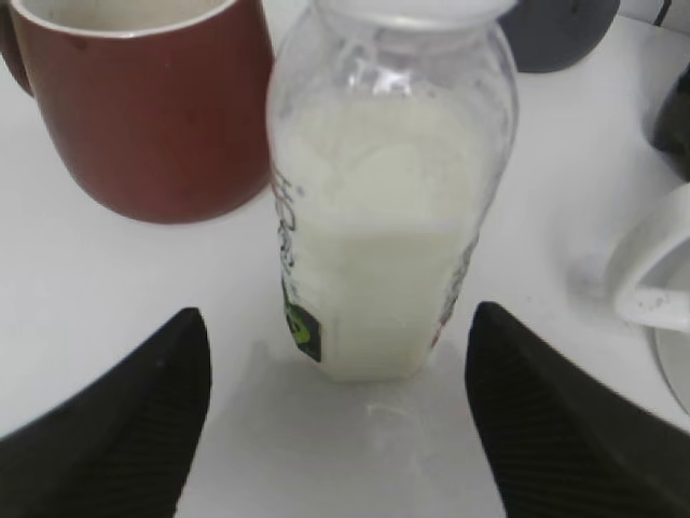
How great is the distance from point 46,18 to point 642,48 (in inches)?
12.03

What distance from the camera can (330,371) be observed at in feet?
0.55

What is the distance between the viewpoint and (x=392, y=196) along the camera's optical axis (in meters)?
0.10

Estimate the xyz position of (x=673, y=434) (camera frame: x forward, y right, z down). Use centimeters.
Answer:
(7.2, 4.4, 2.6)

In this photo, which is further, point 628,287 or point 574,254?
point 574,254

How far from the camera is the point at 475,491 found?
154 mm

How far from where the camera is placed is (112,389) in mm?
84

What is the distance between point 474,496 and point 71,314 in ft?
0.47

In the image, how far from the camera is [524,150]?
0.817 feet

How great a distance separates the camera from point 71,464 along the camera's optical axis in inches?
2.55

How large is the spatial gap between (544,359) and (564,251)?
13.0 cm

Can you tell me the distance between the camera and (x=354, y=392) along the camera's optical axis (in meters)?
0.17

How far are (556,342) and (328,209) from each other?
116 millimetres

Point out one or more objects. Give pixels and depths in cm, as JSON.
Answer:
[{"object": "milk", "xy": [383, 216], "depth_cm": 10.7}]

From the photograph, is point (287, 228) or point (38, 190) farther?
point (38, 190)

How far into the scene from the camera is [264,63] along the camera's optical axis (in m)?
0.19

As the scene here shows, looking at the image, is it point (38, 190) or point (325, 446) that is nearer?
point (325, 446)

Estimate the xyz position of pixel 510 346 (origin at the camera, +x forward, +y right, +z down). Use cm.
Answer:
(9.8, 3.0, 2.0)
